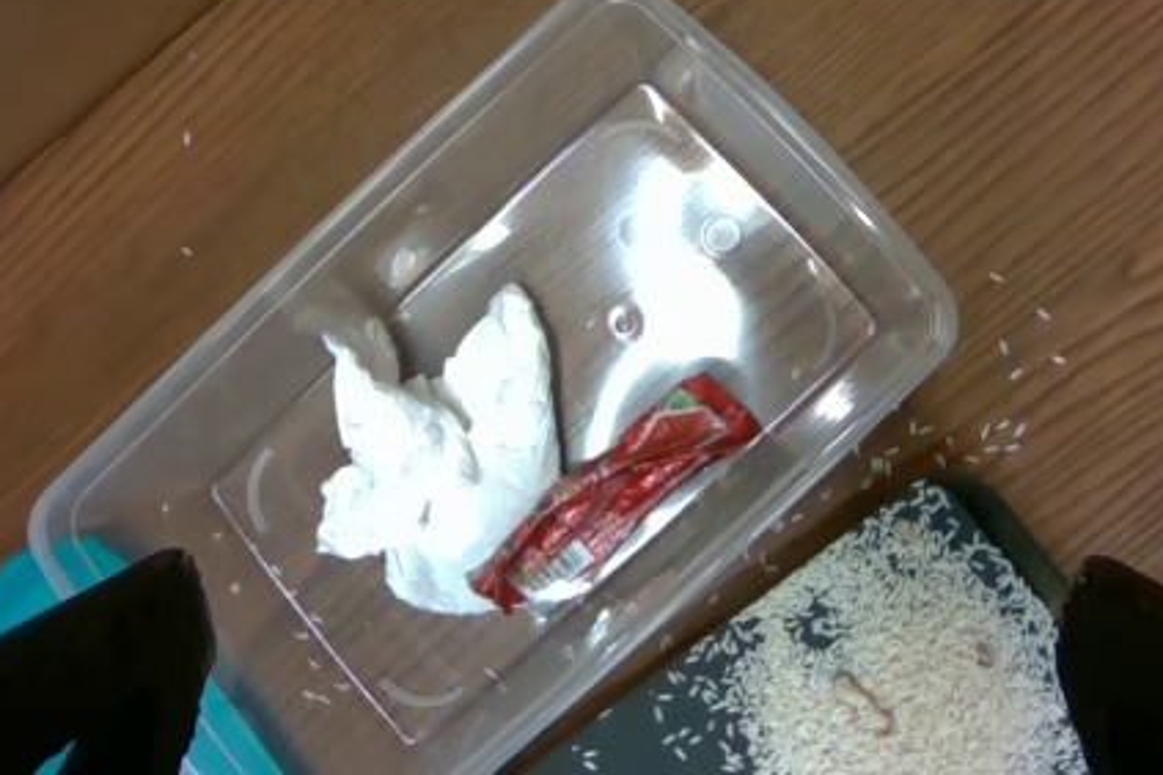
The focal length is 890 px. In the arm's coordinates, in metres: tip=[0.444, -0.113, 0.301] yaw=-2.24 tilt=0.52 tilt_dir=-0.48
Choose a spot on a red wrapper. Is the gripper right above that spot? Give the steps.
Red wrapper: pixel (696, 427)
Spot straight below the gripper: (707, 411)
Gap right in the image ≈ -0.004 m
Gap up in the image ≈ -0.007 m
Image right, in the arm's axes = (cos(yaw), sin(yaw)) = (cos(-2.24), sin(-2.24)) = (-0.620, -0.784)
Image up, in the arm's axes = (-sin(yaw), cos(yaw)) = (0.784, -0.620)
Move = gap right × image right + gap up × image up = -0.004 × (-0.620, -0.784) + (-0.007) × (0.784, -0.620) = (-0.003, 0.007) m
Target = tip + move = (0.444, -0.113) + (-0.003, 0.007) = (0.441, -0.106) m
Distance to move = √((-0.003)² + 0.007²) = 0.008 m
Lined up (within 0.02 m)? 0.008 < 0.02, so yes
